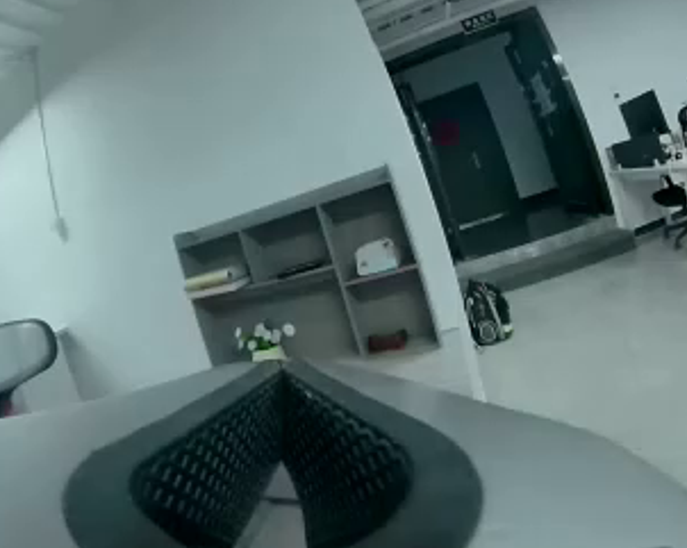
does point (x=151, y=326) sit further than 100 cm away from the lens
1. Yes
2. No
1. Yes
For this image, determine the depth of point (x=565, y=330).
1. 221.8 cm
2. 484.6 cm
1. 221.8 cm
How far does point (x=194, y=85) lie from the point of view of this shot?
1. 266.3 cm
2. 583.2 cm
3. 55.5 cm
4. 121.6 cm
4. 121.6 cm
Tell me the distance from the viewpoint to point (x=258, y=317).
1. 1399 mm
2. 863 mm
1. 1399 mm
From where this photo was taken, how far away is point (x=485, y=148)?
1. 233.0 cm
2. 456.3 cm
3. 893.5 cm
2. 456.3 cm
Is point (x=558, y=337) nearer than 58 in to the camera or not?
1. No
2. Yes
1. No
